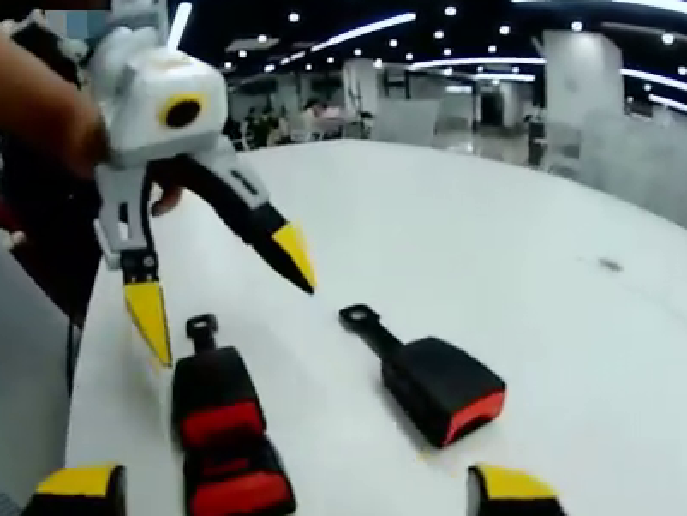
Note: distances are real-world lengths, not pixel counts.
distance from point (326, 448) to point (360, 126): 5.471m.
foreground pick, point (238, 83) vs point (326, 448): Point (326, 448).
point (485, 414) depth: 0.178m.
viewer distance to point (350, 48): 5.485m.
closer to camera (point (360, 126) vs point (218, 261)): Point (218, 261).
